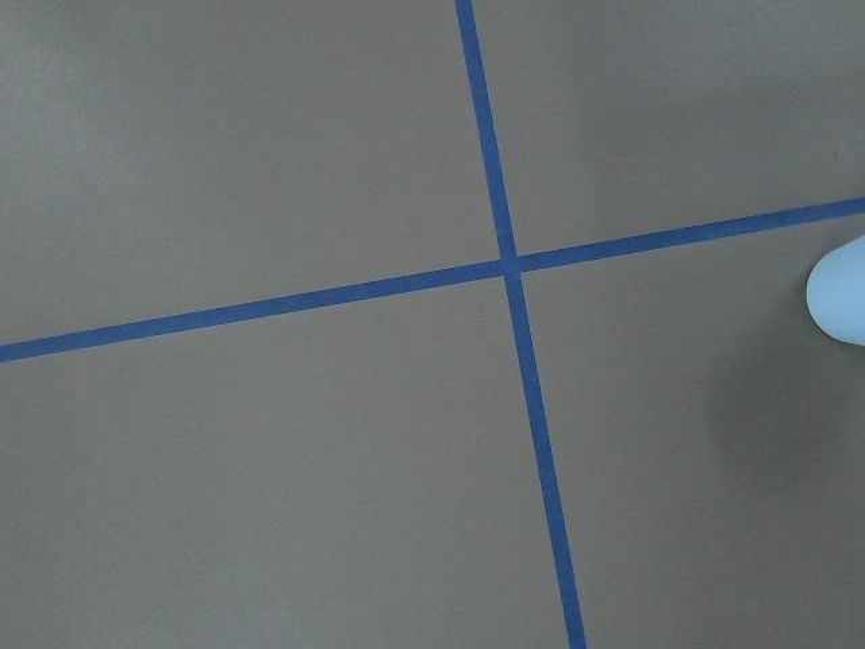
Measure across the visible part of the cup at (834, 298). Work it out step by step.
Physical span ≈ 5.1 cm
Edge pixels: (834, 249), (834, 340)
Span in pixels = 340 − 249 = 91 px
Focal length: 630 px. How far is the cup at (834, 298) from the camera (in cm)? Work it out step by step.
Depth = focal length × physical span / span in pixels = 630 × 5.1 / 91 = 35.3 cm
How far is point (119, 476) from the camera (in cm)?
37.9
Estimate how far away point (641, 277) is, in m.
0.38
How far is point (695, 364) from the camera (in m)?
0.38
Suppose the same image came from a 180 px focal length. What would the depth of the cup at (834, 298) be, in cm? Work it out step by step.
Depth = focal length × physical span / span in pixels = 180 × 5.1 / 91 = 10.1 cm
